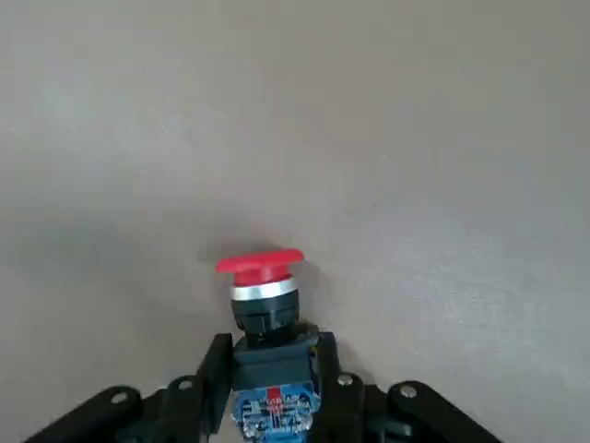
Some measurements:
Please tell me the depth of the spot at <403, 154> as seen from the camera. No need to be exact.
Answer: 0.18m
Determine whether the spot at <216, 281> is located at a distance greater than 0.07m from the camera.
Answer: yes
How far does the camera sit from the spot at <466, 71>? No need to be exact.
Answer: 0.18m
